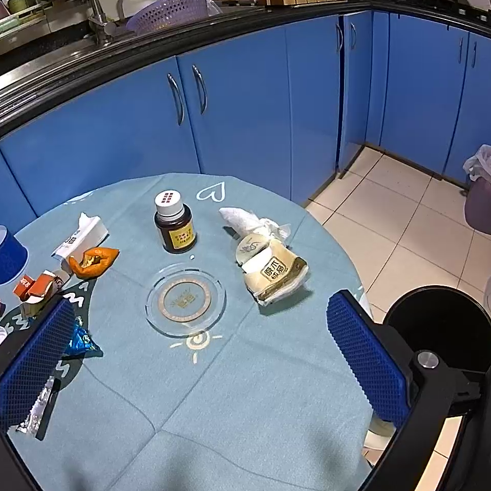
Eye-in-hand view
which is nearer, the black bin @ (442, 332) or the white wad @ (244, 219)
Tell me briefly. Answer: Looks like the white wad.
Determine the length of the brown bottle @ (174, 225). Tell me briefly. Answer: Roughly 3.1 inches at its longest.
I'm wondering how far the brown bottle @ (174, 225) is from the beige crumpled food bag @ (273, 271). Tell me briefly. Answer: My estimate is 4.8 inches.
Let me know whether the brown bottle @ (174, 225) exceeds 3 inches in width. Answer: no
